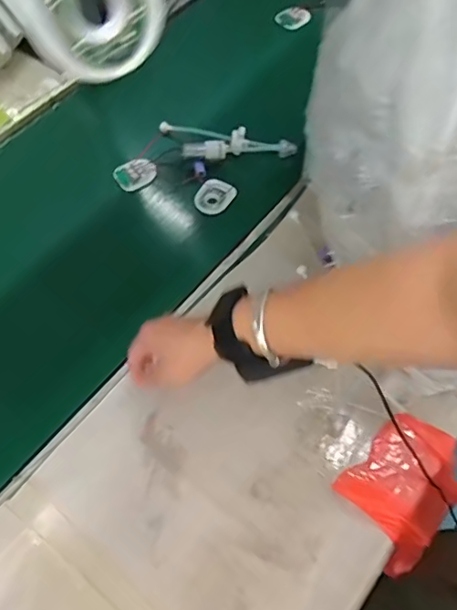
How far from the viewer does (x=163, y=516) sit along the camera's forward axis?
535 mm

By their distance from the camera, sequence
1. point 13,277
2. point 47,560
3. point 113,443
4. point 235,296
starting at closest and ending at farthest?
point 235,296 < point 47,560 < point 113,443 < point 13,277

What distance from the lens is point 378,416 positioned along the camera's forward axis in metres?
0.557

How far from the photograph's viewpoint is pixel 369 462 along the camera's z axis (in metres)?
0.547

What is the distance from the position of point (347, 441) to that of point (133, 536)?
0.242 m

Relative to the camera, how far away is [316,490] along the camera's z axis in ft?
1.765

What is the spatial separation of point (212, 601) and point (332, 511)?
0.476 ft

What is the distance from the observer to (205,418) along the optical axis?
571 mm

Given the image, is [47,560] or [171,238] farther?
[171,238]

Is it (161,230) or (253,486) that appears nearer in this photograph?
(253,486)

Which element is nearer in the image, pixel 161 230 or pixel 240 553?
pixel 240 553

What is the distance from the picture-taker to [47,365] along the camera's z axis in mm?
759

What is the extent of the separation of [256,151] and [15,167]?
352 mm

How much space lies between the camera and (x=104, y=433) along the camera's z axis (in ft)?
1.847

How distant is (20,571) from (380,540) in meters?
0.355

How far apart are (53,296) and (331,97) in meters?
0.523

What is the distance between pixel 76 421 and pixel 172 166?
0.392 metres

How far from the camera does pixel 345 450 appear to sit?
551 millimetres

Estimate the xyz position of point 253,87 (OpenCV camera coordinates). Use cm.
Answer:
(4.8, -42.3, 102.6)

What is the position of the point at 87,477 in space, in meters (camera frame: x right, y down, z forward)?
(-0.148, 0.181, 0.545)

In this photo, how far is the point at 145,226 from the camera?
798 millimetres

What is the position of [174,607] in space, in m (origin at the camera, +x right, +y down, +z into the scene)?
(-0.051, 0.288, 0.489)

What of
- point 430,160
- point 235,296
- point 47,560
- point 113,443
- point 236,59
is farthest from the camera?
point 236,59
